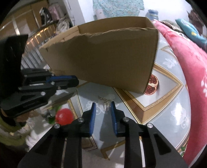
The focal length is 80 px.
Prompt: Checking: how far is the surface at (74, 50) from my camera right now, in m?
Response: 0.115m

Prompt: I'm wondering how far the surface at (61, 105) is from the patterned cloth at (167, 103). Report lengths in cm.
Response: 21.4cm

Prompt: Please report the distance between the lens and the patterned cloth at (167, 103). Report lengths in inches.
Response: 4.1in

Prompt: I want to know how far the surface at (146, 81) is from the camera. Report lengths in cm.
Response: 10.4cm

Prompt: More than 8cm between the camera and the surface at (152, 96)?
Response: Yes

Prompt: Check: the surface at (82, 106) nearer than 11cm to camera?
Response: No

